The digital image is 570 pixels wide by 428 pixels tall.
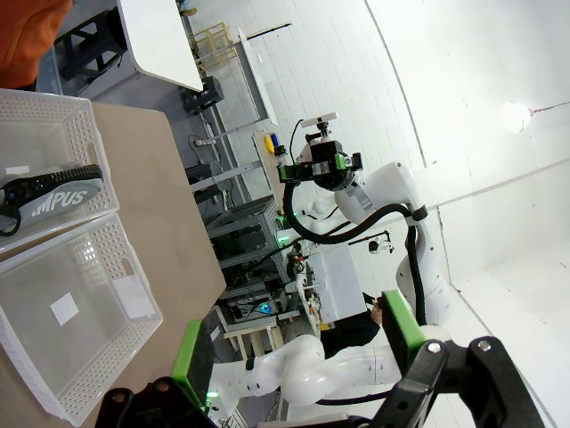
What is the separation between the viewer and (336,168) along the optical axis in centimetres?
56.7

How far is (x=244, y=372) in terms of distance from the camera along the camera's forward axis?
2.682 ft

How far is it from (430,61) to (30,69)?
4211 millimetres

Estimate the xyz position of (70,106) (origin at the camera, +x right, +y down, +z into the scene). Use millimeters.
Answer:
(-373, -194, 449)

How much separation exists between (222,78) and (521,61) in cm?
411.9

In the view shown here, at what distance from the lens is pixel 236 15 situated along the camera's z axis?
12.146 feet

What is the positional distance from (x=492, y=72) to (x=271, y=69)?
2941mm

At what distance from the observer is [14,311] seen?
12.10 inches

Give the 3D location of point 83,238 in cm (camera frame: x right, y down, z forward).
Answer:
(-35.5, 3.4, 48.9)

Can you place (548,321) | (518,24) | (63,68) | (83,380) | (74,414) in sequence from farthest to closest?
(518,24) → (548,321) → (63,68) → (83,380) → (74,414)

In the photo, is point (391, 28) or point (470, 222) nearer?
point (391, 28)

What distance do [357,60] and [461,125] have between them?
157.1cm

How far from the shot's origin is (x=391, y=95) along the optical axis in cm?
369.3

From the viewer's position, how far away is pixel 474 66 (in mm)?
3381

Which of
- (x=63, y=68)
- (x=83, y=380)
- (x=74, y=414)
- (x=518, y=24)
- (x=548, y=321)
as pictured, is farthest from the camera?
(x=518, y=24)

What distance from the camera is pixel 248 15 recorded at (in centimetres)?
368.1

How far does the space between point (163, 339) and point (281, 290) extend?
7.251 ft

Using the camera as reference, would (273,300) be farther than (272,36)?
No

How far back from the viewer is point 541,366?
2117 millimetres

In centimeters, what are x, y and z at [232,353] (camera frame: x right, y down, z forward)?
(-48.9, 120.4, 270.9)

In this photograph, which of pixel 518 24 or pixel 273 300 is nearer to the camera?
pixel 273 300

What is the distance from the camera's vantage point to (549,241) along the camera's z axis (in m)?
3.76

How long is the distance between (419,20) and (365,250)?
3.12 m
